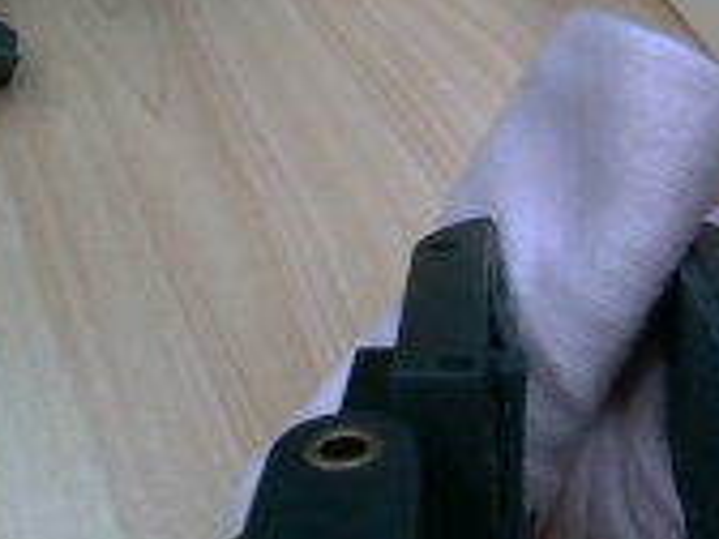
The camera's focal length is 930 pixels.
<question>depth of the point at <143, 186> relative to the point at <588, 207>, how much more
Answer in mm. Number only.</question>
<answer>155</answer>
<question>The point at <10, 327> — depth in mm? Number only.</question>
<answer>228</answer>
<question>camera to the point at <477, 254> distance pls
Answer in mm. Number only.</question>
<answer>92</answer>
<question>how far is the point at <408, 524> from the point at <408, 177> in real life
Answer in mm. Number only.</question>
<answer>179</answer>
<question>between the point at <408, 177> and the point at <408, 524> which is further from camera</question>
<answer>point at <408, 177></answer>
<question>How far back from the lens is the point at <143, 459> in mm? Number only.</question>
<answer>201</answer>
<question>Give me the direct distance from the point at <588, 207> to the point at <477, 254>. Answer in mm. Number only.</question>
<answer>13</answer>
